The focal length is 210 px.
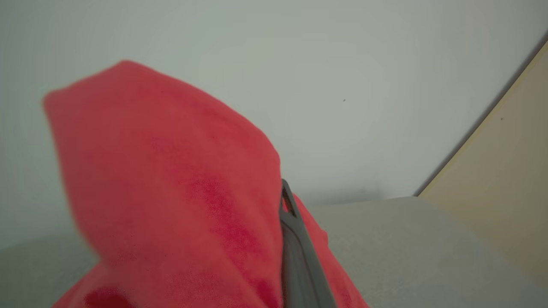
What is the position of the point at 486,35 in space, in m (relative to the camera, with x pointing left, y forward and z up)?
(-0.459, 0.407, 0.289)

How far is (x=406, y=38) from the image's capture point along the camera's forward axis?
34.3cm

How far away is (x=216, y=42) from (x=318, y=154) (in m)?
0.271

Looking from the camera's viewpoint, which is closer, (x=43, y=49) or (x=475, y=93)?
(x=43, y=49)

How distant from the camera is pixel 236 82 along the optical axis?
0.284 meters

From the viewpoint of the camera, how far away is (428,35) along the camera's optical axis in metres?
0.356

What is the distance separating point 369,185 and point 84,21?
0.621 meters

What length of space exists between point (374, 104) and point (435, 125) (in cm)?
25.6

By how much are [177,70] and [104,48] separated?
0.074m

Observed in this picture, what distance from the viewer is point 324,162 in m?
0.449

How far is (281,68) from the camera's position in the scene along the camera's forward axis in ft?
0.970

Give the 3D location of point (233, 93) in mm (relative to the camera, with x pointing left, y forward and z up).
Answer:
(55, 291, 109)

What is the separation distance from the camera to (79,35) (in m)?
0.198

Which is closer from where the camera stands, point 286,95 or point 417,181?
point 286,95

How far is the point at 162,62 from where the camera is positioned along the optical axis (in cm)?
23.9

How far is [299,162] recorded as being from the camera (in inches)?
16.57

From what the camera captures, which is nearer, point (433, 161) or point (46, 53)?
point (46, 53)

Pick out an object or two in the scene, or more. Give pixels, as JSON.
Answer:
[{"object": "red garment", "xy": [171, 193]}]
